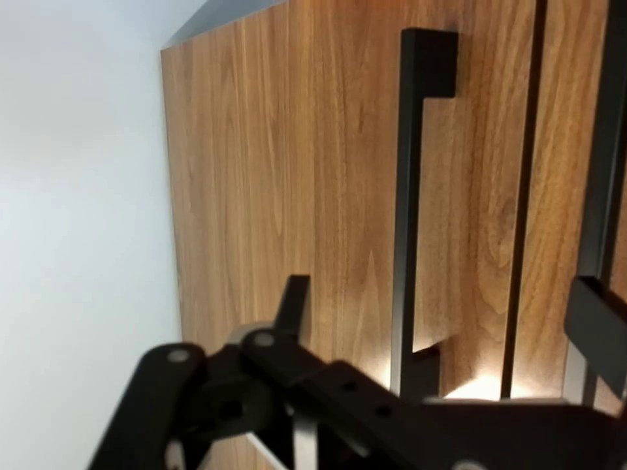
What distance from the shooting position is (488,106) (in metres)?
0.251

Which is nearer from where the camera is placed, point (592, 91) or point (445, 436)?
point (445, 436)

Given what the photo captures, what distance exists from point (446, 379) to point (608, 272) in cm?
15.1

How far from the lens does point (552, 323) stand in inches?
9.23

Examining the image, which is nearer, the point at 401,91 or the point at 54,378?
the point at 401,91

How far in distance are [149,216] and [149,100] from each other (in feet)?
0.568

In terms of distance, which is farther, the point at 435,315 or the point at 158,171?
the point at 158,171

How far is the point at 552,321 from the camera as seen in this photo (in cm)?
23.4

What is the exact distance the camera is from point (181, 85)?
0.657 m

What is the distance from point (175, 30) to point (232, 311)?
42.9 cm

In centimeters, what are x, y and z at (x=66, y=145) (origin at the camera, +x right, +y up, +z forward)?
(-33.8, 12.3, 68.8)

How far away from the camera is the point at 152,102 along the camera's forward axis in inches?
28.71

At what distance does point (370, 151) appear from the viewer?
13.41 inches

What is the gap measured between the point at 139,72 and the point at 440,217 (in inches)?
22.82

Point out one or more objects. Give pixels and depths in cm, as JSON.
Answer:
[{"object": "pale flat wall", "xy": [49, 215], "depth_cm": 69.5}, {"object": "long straight black bar handle", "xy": [609, 163], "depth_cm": 16.9}]

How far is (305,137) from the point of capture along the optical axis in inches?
16.17

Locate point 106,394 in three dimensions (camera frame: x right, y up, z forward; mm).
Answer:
(-328, -255, 789)

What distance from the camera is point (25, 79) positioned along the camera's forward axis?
2.128 ft
